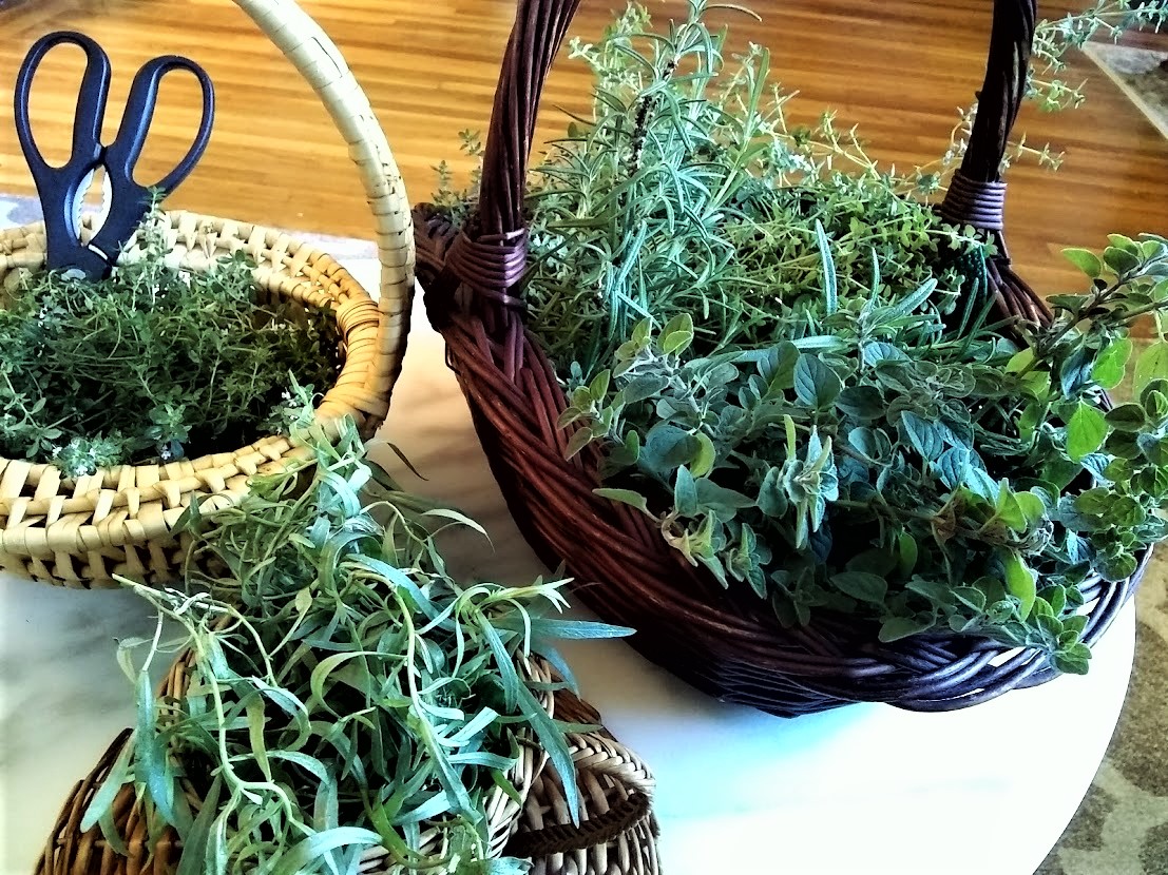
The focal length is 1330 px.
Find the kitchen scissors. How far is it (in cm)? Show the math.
Pixel: (99, 154)
Edge pixels: (76, 269), (109, 58)
Span in pixels = sqrt((109 - 76)^2 + (269 - 58)^2) = 214 px
Actual span ≈ 10.0 cm
Distance = focal length * actual span / span in pixels = 1330 * 10.0 / 214 = 62.1 cm
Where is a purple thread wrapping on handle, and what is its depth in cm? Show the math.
Pixel: (491, 264)
Edge pixels: (447, 251), (522, 274)
Span in pixels = sqrt((522 - 447)^2 + (274 - 251)^2) = 78 px
Actual span ≈ 3.2 cm
Distance = focal length * actual span / span in pixels = 1330 * 3.2 / 78 = 54.6 cm
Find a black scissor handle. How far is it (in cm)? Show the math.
Pixel: (133, 143)
Edge pixels: (106, 253), (183, 57)
Span in pixels = sqrt((183 - 106)^2 + (253 - 57)^2) = 211 px
Actual span ≈ 10.0 cm
Distance = focal length * actual span / span in pixels = 1330 * 10.0 / 211 = 63.0 cm
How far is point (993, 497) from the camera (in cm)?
44.9
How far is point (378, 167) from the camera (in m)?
0.541
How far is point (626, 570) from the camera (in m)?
0.491
